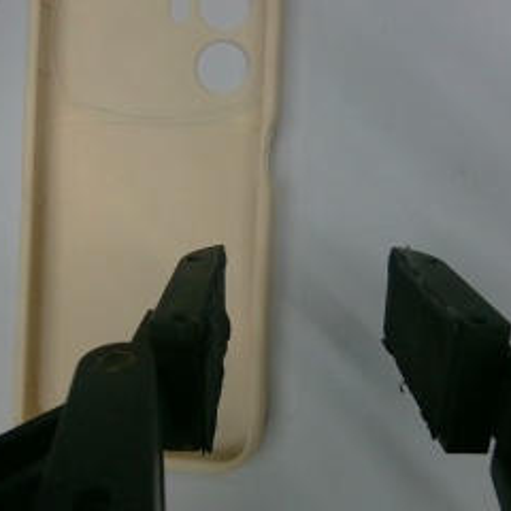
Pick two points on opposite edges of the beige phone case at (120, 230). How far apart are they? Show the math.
True size ≈ 8.3 cm
Edges: (25, 227), (270, 236)
Apparent size = √((270 − 25)² + (236 − 227)²) = 245 px
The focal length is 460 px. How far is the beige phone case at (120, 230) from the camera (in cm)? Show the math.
Distance = focal length × true size ÷ apparent size = 460 × 8.3 ÷ 245 = 15.6 cm
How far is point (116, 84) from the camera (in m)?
0.155
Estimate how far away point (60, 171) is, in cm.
15.8
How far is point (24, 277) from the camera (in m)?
0.156
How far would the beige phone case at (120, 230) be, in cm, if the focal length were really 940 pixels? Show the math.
Distance = focal length × true size ÷ apparent size = 940 × 8.3 ÷ 245 = 31.8 cm
